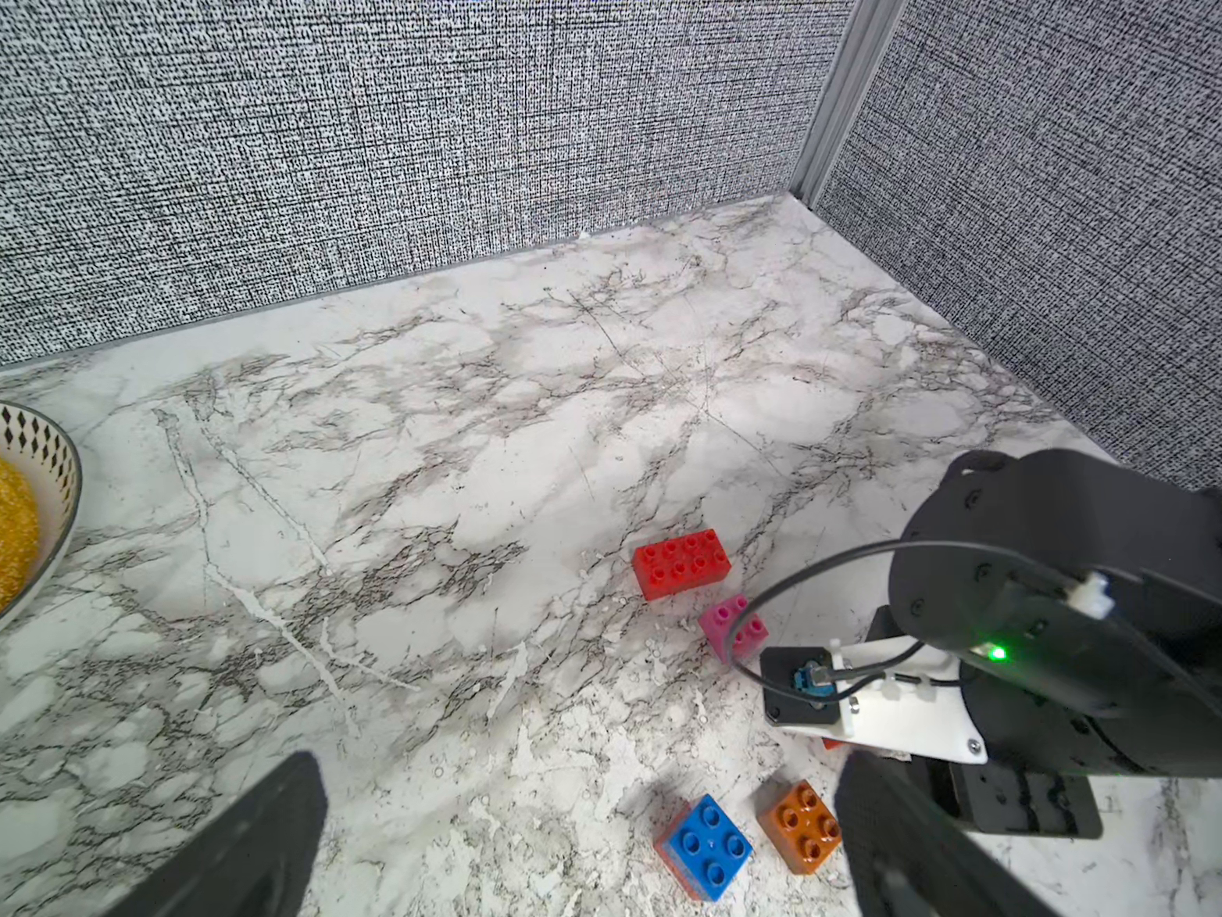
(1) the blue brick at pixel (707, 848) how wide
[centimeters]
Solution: 4 cm
